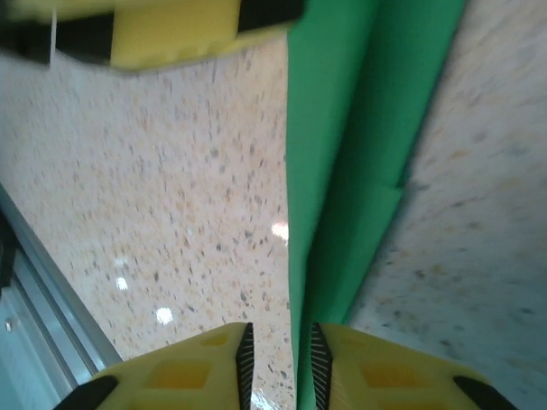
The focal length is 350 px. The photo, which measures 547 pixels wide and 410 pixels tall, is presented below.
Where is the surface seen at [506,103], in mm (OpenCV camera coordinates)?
(58, -25, 87)

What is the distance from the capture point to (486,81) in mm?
89

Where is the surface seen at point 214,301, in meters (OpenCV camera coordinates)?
(-0.026, 0.042, 0.153)

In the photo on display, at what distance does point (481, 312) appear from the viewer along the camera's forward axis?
3.61 inches

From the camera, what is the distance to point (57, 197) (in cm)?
24.6

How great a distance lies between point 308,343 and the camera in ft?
0.401

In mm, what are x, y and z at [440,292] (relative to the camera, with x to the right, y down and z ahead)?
(47, 24, 98)

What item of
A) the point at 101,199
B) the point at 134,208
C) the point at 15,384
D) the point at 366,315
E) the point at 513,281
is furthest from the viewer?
the point at 15,384

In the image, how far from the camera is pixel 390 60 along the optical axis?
0.332 feet

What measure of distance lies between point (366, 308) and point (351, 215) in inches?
1.18

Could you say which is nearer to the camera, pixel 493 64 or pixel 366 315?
pixel 493 64

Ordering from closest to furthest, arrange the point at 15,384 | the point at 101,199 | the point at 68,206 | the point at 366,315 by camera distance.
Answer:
1. the point at 366,315
2. the point at 101,199
3. the point at 68,206
4. the point at 15,384

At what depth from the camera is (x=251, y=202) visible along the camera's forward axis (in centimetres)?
13.8

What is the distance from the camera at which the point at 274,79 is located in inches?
5.10

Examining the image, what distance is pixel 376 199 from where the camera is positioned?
106mm

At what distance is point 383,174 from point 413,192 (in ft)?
0.033

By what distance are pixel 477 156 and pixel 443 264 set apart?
3.0 centimetres

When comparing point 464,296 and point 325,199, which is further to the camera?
point 325,199

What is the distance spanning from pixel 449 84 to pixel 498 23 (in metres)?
0.017

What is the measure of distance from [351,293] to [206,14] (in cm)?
9.7

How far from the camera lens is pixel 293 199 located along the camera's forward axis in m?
0.125

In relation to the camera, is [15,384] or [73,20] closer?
[73,20]

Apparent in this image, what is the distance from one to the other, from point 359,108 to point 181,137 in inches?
3.44
